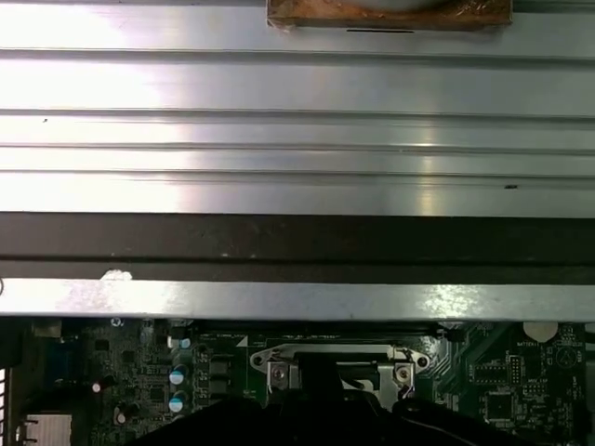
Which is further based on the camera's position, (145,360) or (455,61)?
(455,61)

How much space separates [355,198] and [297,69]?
9.3cm

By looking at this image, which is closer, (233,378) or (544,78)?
(233,378)

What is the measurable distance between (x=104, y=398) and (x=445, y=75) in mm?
291

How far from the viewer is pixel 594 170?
247 mm

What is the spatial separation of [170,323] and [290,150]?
5.11 inches

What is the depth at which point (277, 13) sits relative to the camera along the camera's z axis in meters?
0.235

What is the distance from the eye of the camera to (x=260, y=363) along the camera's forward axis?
0.686 ft

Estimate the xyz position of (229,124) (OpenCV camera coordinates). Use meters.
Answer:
(-0.044, -0.067, 0.242)

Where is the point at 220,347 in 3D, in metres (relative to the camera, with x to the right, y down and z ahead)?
(-0.043, 0.069, 0.211)

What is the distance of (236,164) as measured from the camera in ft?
0.799

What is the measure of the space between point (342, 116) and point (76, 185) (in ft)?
0.590

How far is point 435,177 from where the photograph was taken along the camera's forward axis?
247 millimetres

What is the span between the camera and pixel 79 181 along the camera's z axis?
0.239 meters

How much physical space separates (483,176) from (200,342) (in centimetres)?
21.1

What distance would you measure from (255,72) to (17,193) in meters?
0.174

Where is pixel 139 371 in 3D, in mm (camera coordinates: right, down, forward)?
(-89, 83, 210)

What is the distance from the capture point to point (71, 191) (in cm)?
23.8

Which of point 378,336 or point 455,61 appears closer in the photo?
point 378,336

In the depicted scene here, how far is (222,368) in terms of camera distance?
208 mm

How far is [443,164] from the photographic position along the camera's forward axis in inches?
9.71
